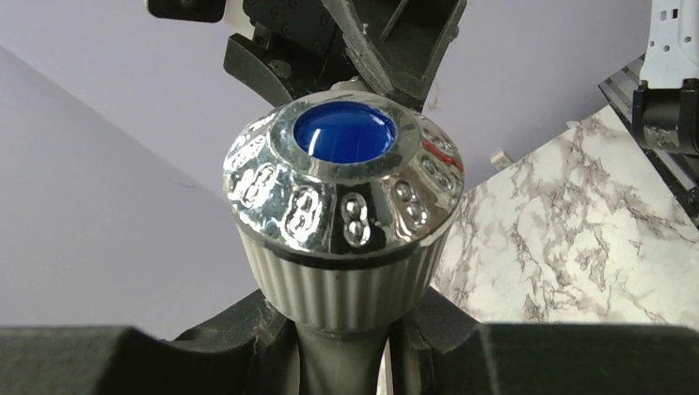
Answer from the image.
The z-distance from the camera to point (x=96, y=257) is 72.8 cm.
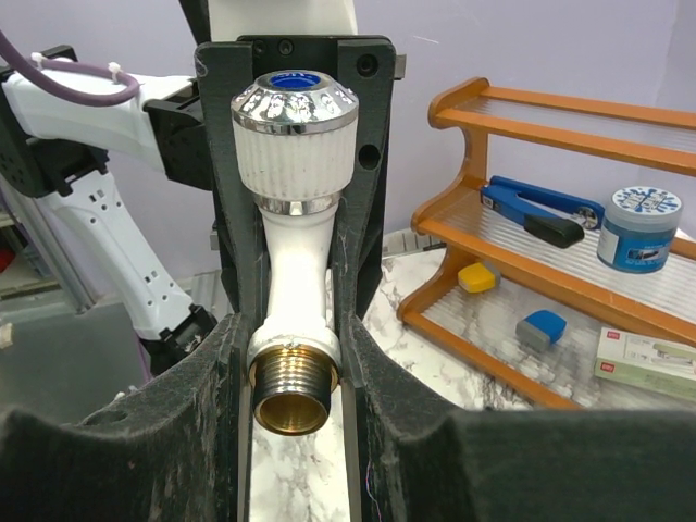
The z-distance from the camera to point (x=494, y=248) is 56.6 cm.
